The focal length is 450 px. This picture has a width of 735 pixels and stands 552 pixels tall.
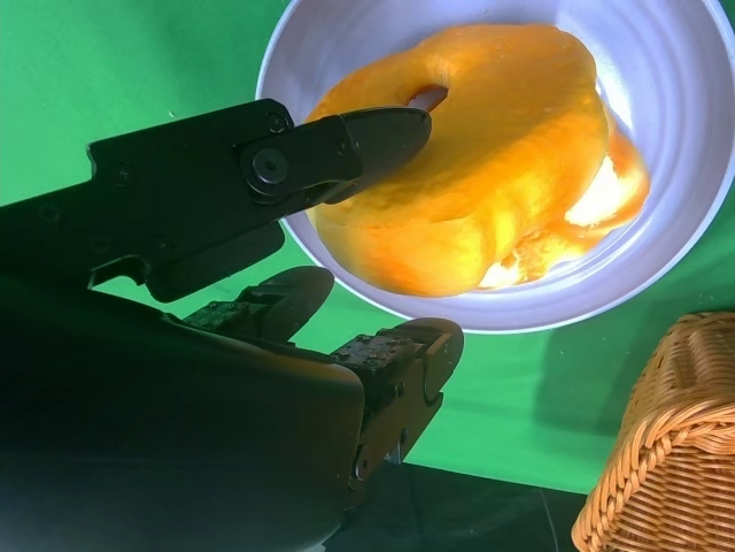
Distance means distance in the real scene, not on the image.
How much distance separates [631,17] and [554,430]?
28.3 centimetres

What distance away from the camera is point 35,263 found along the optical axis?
0.195 ft

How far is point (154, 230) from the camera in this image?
6.9 centimetres

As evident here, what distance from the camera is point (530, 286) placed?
242 mm

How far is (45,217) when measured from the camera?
60mm

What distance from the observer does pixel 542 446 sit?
0.358 meters

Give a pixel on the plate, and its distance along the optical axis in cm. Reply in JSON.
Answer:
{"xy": [678, 93], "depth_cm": 16.6}

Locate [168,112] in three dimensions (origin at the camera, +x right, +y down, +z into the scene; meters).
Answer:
(-0.110, -0.087, 0.237)

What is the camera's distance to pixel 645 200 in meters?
0.197

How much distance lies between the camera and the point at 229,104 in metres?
0.225

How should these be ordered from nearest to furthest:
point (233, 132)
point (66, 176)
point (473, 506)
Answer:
point (233, 132)
point (66, 176)
point (473, 506)

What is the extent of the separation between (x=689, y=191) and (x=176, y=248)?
202mm

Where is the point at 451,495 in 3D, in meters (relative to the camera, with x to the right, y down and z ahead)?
(0.134, 0.375, 0.755)

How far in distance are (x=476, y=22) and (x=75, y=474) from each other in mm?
186

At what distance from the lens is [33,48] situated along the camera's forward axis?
23.0cm

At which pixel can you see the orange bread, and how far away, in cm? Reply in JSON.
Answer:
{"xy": [494, 173], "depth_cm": 11.6}

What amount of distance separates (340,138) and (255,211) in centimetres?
2.3

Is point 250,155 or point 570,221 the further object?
point 570,221

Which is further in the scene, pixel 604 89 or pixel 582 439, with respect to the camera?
pixel 582 439
